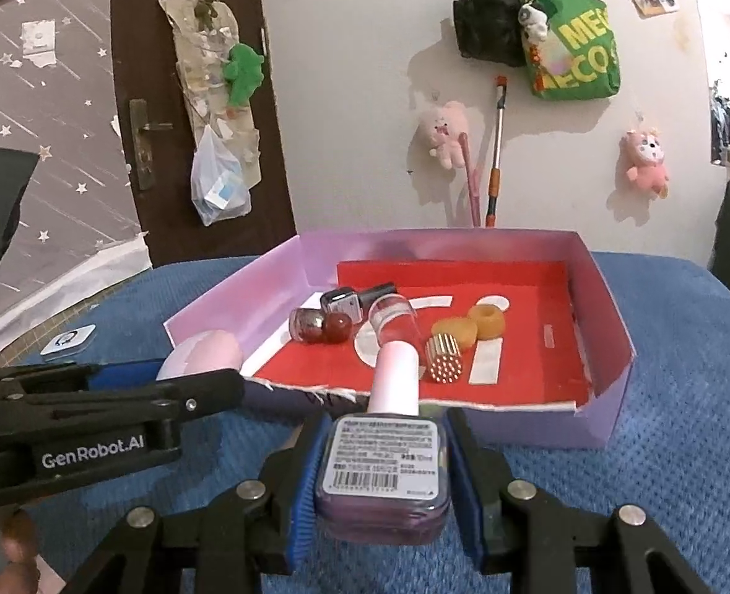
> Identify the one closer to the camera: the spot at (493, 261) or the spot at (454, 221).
the spot at (493, 261)
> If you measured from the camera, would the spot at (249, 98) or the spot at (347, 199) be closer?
the spot at (249, 98)
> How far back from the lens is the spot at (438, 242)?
0.39 meters
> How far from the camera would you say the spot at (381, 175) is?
1.46 meters
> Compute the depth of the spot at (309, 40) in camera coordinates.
1.28 meters
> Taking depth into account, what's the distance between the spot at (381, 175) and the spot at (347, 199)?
0.19 meters
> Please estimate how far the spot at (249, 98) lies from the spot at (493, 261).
1.29 meters
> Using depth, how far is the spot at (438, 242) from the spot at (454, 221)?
1.11 meters
